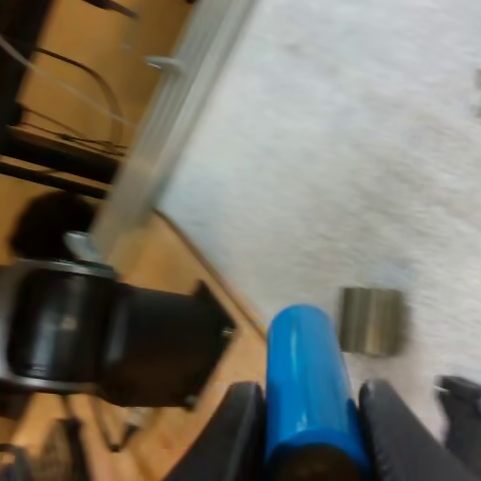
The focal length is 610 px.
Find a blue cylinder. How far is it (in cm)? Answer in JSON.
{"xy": [312, 413], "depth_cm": 9.6}
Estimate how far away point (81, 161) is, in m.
1.539
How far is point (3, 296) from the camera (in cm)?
41.3
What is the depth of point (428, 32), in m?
0.422
